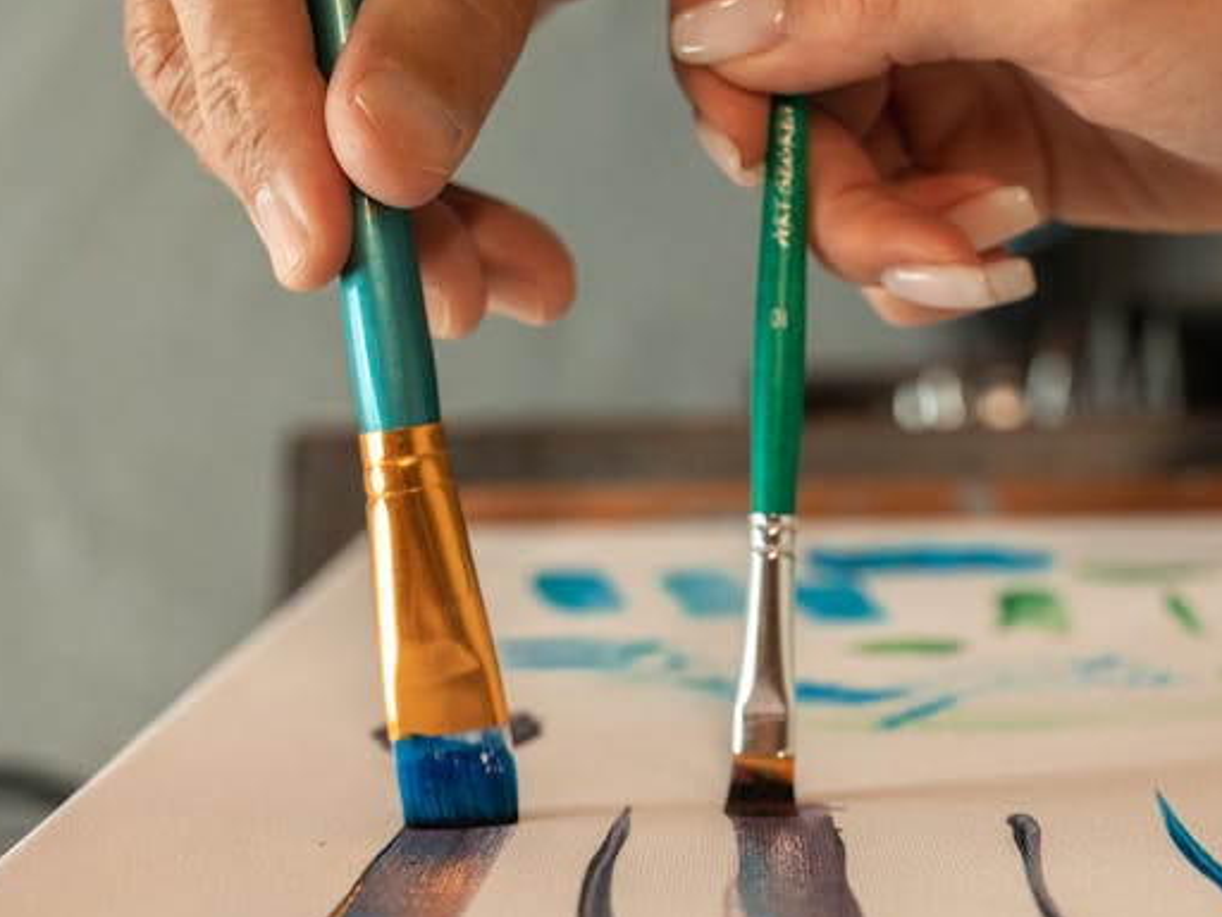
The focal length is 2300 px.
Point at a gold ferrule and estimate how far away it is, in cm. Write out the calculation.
Pixel: (426, 591)
Edges: (399, 428), (452, 734)
Size in the image = sqrt((452 - 399)^2 + (734 - 428)^2) = 311 px
Physical size: about 3.6 cm
Depth = focal length * physical size / size in the image = 2300 * 3.6 / 311 = 26.6 cm
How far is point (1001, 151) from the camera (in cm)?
36.7
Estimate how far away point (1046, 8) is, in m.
0.297
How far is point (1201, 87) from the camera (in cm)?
31.5
